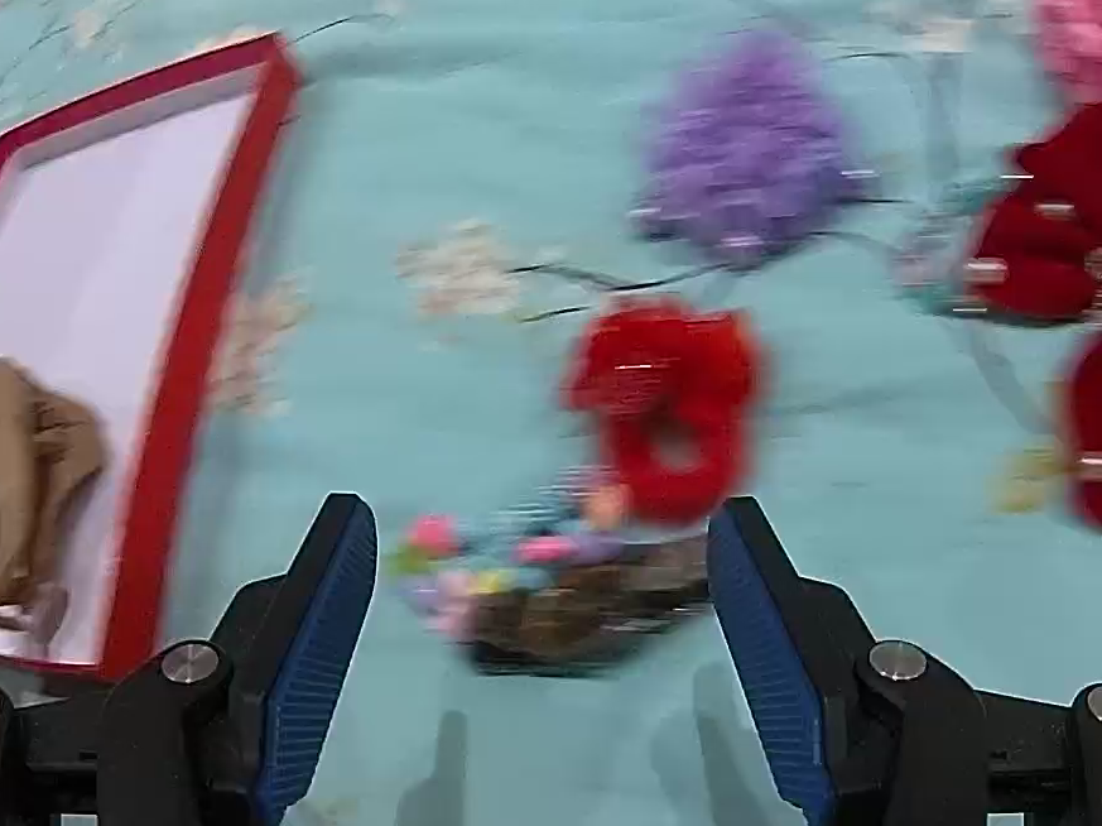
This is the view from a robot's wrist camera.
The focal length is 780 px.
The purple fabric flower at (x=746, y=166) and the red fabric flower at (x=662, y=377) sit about 71mm from each other.
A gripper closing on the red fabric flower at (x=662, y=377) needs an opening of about 49mm.
